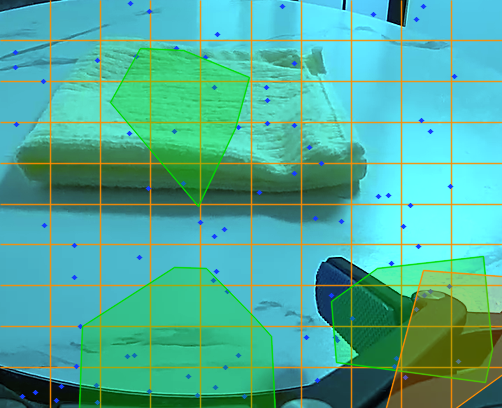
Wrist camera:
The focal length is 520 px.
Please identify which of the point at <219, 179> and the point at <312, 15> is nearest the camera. the point at <219, 179>
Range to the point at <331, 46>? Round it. 45 cm
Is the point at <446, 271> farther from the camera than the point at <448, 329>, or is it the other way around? the point at <446, 271>
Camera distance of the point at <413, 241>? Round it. 22 cm
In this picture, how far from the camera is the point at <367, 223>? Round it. 23 cm
